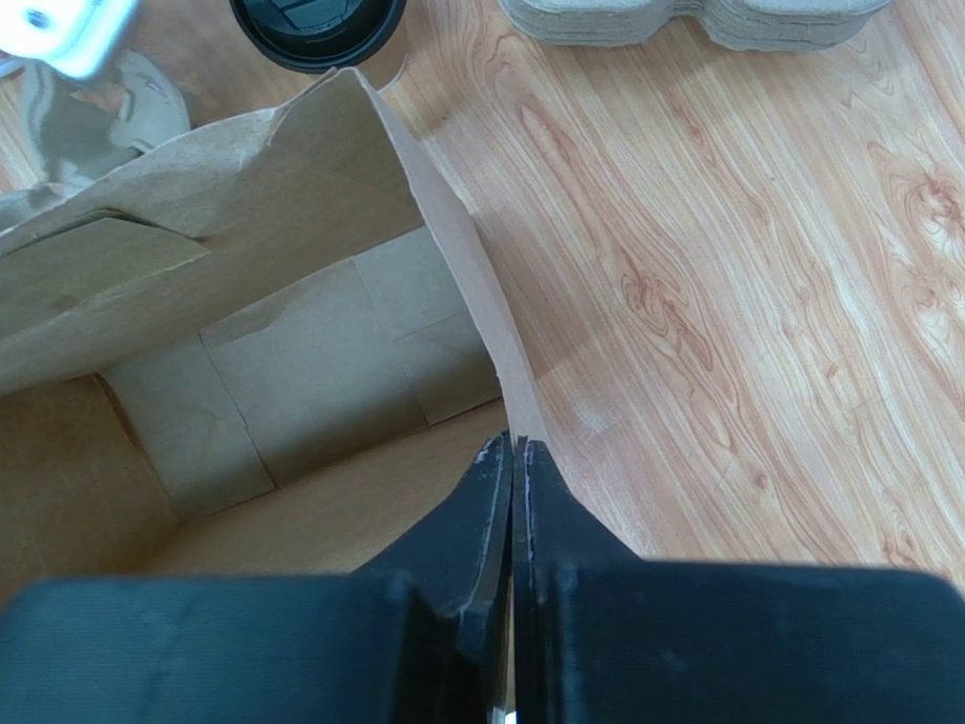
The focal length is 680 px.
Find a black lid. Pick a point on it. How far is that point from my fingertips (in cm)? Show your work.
Where the fingertips would meet: at (509, 454), depth ≈ 14.9 cm
Black lid: at (317, 35), depth ≈ 32.6 cm
Forward = object depth - fingertip depth = 32.6 - 14.9 = 17.7 cm
Right of the fingertips ≈ -9.4 cm
Down from the fingertips ≈ -18.2 cm
Straight-line distance = √(forward² + right² + down²) = √(17.7² + (-9.4)² + (-18.2)²) = 27.1 cm
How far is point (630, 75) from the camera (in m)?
0.425
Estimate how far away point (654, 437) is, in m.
0.443
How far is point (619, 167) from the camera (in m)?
0.430
